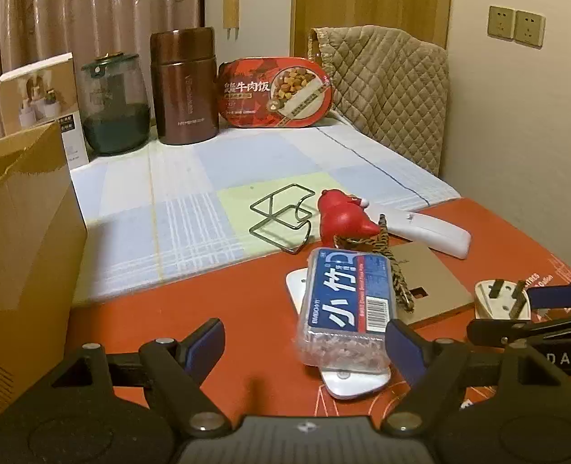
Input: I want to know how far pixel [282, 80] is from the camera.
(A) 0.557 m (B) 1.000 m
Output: A
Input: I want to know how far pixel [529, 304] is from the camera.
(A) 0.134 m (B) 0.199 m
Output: B
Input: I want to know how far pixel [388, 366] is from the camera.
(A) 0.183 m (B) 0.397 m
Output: A
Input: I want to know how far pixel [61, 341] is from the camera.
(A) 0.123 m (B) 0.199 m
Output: B
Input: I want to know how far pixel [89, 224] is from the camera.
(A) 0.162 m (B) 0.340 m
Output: B
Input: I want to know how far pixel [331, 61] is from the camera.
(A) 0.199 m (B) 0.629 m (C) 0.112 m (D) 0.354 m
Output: B
